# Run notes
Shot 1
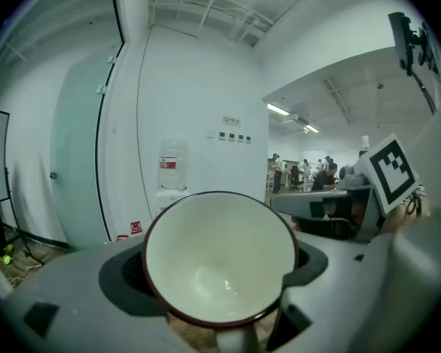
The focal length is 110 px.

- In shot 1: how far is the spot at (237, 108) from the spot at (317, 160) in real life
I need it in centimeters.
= 572
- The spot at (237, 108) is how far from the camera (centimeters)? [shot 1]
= 138
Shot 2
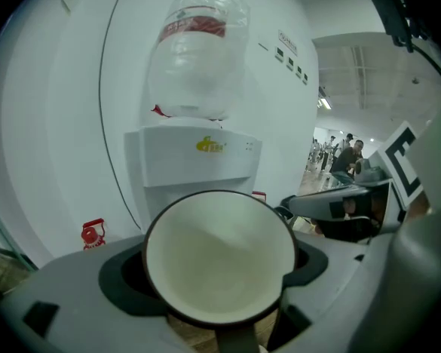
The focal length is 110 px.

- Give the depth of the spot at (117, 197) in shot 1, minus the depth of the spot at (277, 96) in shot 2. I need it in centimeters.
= 31
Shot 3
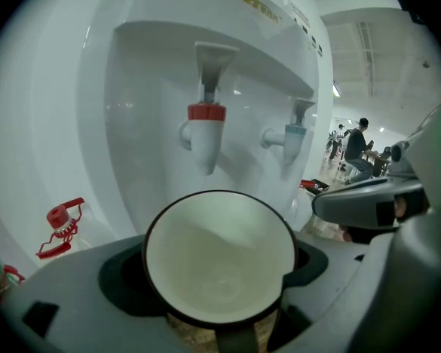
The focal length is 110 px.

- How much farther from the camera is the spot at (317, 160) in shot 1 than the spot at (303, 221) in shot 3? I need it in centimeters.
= 428
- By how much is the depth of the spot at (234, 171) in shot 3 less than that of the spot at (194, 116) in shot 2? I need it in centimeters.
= 10
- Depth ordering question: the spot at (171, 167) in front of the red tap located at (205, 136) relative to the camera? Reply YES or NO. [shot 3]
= NO
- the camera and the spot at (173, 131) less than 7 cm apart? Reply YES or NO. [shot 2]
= NO
